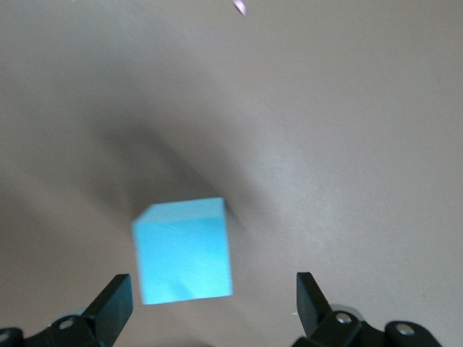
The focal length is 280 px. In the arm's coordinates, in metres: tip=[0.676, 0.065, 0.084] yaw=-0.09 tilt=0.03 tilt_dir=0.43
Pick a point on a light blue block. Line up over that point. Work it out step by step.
Light blue block: pixel (181, 240)
Spot straight below the gripper: (215, 258)
Gap right in the picture: about -0.022 m
Gap up in the picture: about 0.014 m
Picture right, in the arm's axes = (cos(yaw), sin(yaw)) = (cos(-0.09), sin(-0.09)) = (0.996, -0.090)
Picture up, in the arm's axes = (-sin(yaw), cos(yaw)) = (0.090, 0.996)
Move = gap right * picture right + gap up * picture up = -0.022 * (0.996, -0.090) + 0.014 * (0.090, 0.996) = (-0.021, 0.016) m
Target = tip + move = (0.676, 0.065) + (-0.021, 0.016) = (0.655, 0.081) m
Distance to move = sqrt((-0.021)^2 + 0.016^2) = 0.026 m
Lined up already (within 0.02 m)? 0.026 >= 0.02, so no
